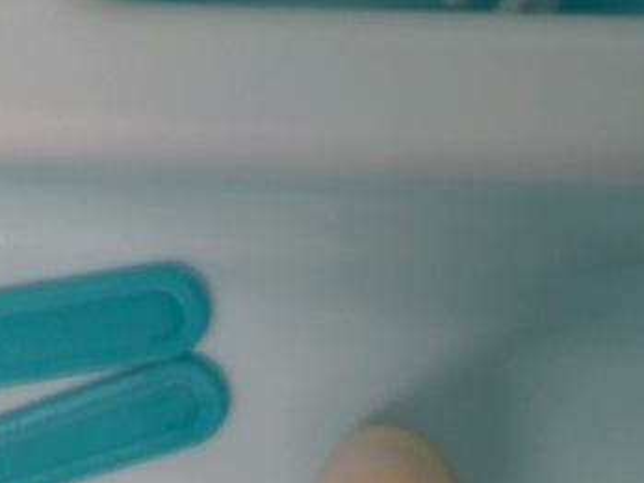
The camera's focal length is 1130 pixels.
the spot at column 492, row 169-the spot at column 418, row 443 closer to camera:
The spot at column 492, row 169
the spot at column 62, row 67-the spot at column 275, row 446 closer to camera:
The spot at column 62, row 67
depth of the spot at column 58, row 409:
0.182 m
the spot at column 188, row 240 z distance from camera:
0.178 m
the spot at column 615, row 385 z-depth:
0.175 m
